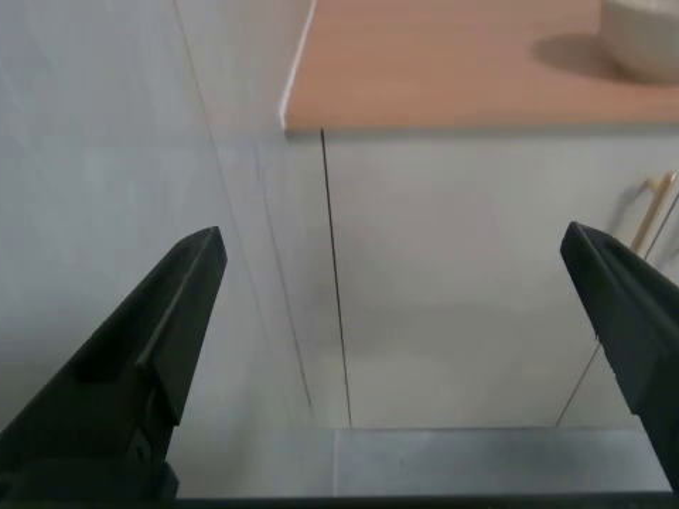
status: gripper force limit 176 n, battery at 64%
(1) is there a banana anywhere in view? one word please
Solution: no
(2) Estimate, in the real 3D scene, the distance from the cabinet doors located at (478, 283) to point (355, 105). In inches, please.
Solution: around 9.9 inches
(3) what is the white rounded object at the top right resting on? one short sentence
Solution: it's resting on the orange-brown countertop.
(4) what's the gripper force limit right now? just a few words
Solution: 176 n
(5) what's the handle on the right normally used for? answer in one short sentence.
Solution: it's used for pulling the cabinet open.
